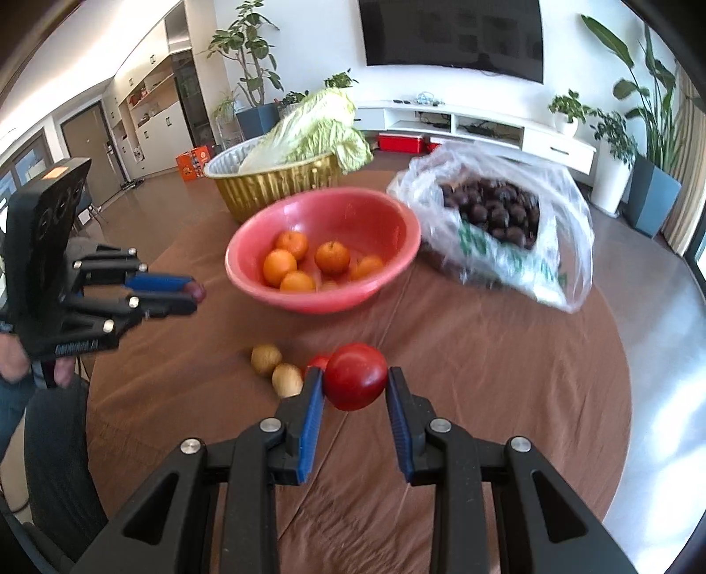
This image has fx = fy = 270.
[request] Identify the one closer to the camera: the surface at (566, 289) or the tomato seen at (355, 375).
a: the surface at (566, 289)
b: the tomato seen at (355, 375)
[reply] b
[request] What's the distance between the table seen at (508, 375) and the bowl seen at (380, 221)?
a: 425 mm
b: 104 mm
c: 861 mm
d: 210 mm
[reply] d
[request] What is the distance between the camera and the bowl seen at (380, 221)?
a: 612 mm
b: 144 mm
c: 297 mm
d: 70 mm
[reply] c
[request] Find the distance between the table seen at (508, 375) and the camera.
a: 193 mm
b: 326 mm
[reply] a
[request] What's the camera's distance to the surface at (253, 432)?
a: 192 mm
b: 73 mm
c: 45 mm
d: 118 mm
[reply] b
